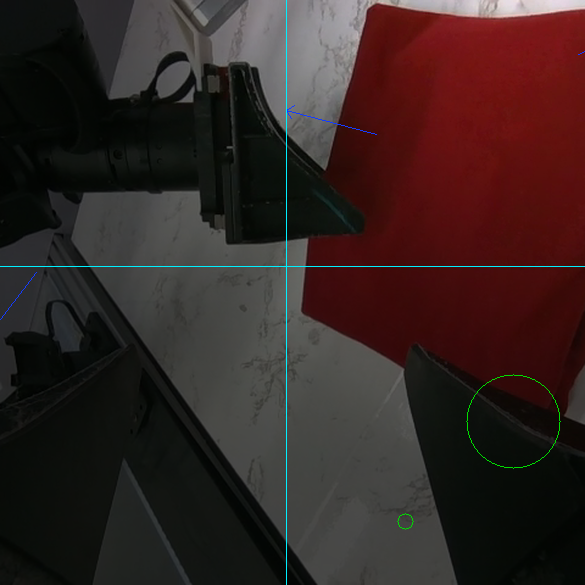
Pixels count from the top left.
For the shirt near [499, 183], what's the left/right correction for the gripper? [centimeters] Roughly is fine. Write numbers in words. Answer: Right by thirteen centimetres
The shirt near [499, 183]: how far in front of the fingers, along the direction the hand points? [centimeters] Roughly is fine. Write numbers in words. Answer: Fourteen centimetres
